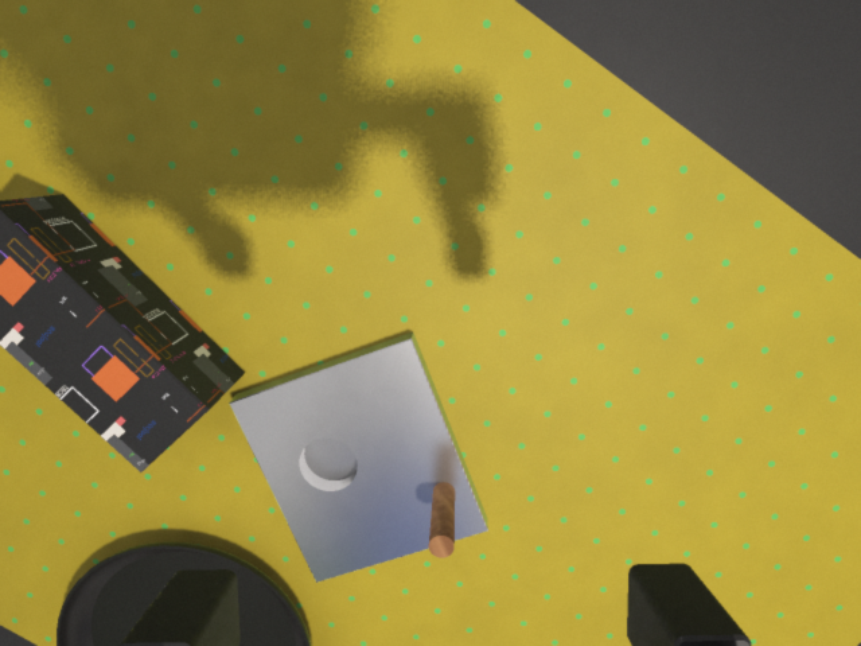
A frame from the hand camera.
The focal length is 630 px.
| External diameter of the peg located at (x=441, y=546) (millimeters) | 11 |
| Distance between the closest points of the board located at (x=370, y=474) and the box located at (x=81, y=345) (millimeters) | 5 |
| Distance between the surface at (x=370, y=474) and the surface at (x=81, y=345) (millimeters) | 138 |
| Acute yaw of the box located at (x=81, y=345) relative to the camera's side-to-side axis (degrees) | 48 |
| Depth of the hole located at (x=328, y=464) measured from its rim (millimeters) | 10 |
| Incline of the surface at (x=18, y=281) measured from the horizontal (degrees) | 0 |
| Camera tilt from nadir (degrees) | 16 |
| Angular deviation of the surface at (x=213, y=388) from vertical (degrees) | 0 |
